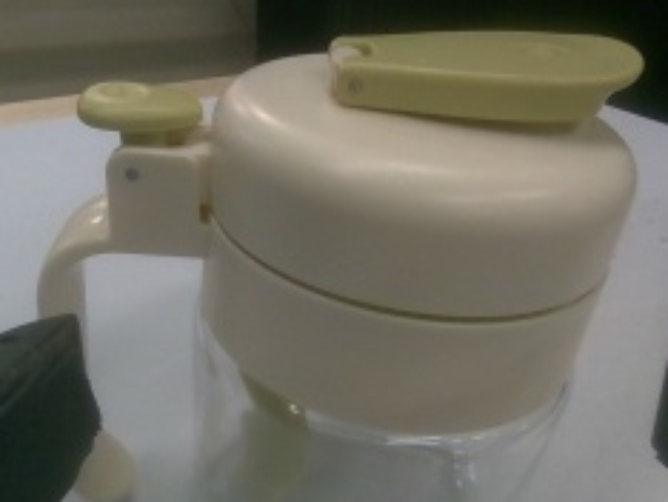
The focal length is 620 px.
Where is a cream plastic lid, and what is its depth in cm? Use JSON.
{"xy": [441, 218], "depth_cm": 9.1}
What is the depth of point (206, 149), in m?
0.112
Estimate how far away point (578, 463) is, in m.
0.207
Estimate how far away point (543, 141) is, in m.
0.104
